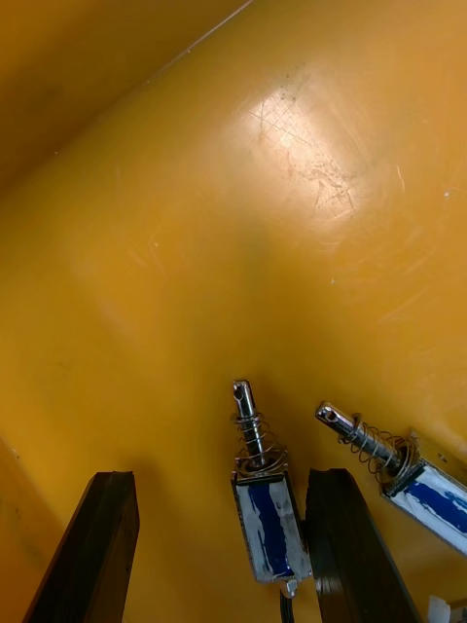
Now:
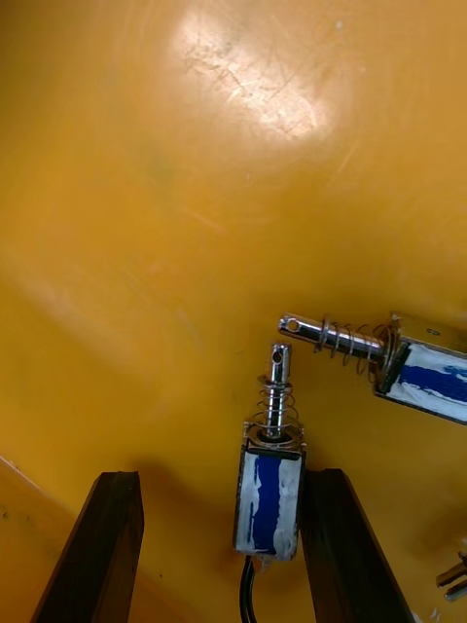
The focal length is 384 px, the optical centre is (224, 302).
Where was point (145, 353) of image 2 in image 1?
[186, 395]
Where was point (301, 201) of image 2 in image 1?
[368, 315]
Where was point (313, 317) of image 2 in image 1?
[348, 413]
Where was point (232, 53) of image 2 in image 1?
[355, 180]
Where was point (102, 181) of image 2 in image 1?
[206, 239]
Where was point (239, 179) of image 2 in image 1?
[324, 280]
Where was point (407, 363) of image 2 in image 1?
[417, 479]
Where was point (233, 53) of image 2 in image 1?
[355, 180]
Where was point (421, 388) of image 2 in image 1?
[420, 502]
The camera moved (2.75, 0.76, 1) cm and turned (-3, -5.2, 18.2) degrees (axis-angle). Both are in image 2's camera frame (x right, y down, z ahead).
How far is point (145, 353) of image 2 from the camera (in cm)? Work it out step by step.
Match in image 1: (186, 395)
Lens distortion: small
Without the rotation = (186, 395) rotated by (3, 5.2, -18.2) degrees = (248, 376)
Disparity in x = 248 − 145 = 103 px
Pixels from centre = 248 − 224 = 24 px
Depth = (focal length × move right − pixels from centre × move ahead) ÷ disparity = (384 × 2.75 − 24 × 1) ÷ 103 = (1056 − 24) ÷ 103 = 1032 ÷ 103 = 10.0 cm
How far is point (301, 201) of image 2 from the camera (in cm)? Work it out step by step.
Match in image 1: (368, 315)
Lens distortion: small
Without the rotation = (368, 315) rotated by (3, 5.2, -18.2) degrees = (403, 242)
Disparity in x = 403 − 301 = 102 px
Pixels from centre = 403 − 224 = 179 px
Depth = (focal length × move right − pixels from centre × move ahead) ÷ disparity = (384 × 2.75 − 179 × 1) ÷ 102 = (1056 − 179) ÷ 102 = 877 ÷ 102 = 8.6 cm
